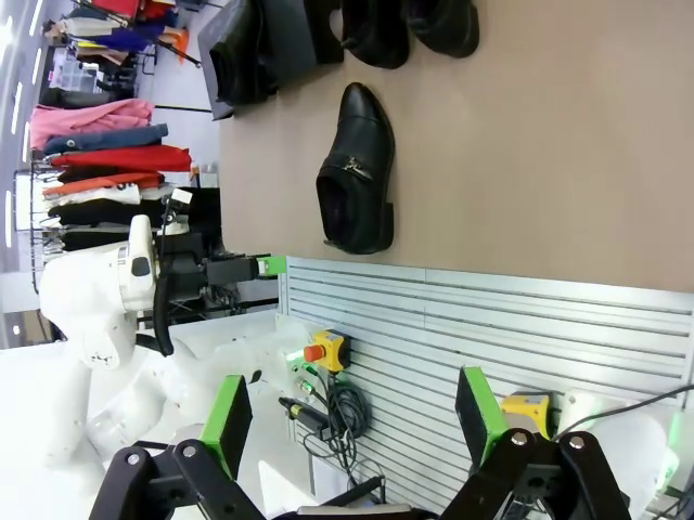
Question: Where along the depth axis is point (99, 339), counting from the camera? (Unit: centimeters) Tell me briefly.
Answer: Somewhere near 44.7 centimeters.

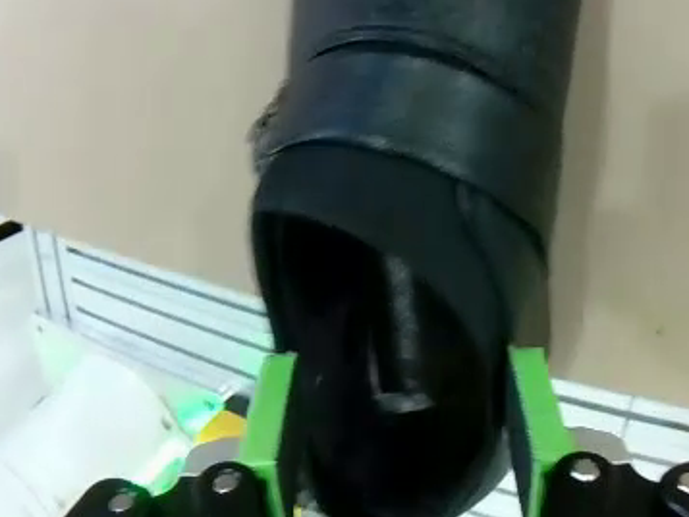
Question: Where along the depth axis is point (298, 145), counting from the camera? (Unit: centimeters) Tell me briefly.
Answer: Somewhere near 14.8 centimeters.

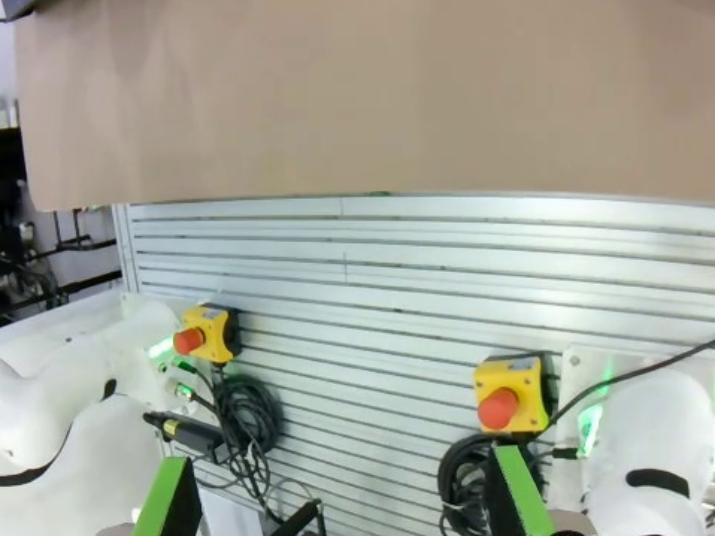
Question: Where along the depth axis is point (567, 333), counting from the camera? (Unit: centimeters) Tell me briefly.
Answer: Somewhere near 58.5 centimeters.

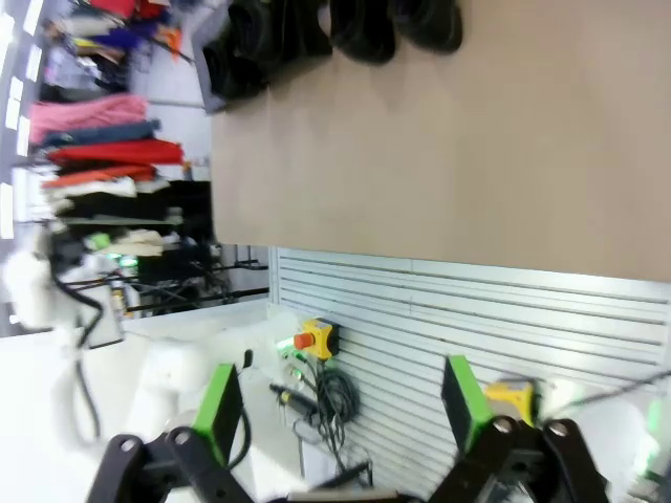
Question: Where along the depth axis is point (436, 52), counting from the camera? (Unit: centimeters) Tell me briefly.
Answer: Somewhere near 47.4 centimeters.

